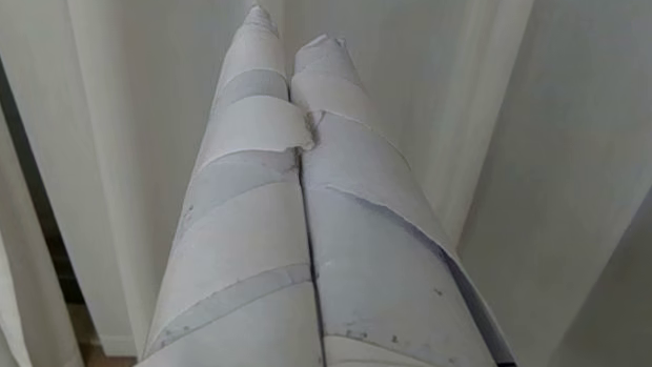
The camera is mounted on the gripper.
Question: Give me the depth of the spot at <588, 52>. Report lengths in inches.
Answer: 28.9 inches

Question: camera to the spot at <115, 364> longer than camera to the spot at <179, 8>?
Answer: yes

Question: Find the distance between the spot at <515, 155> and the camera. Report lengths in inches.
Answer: 33.8 inches

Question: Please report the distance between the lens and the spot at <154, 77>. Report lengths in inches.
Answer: 28.8 inches

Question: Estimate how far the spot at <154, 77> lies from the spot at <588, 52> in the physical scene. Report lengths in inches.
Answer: 18.2 inches

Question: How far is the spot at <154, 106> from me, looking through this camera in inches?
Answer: 29.9 inches

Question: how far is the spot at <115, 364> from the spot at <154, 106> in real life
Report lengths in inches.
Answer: 25.2 inches

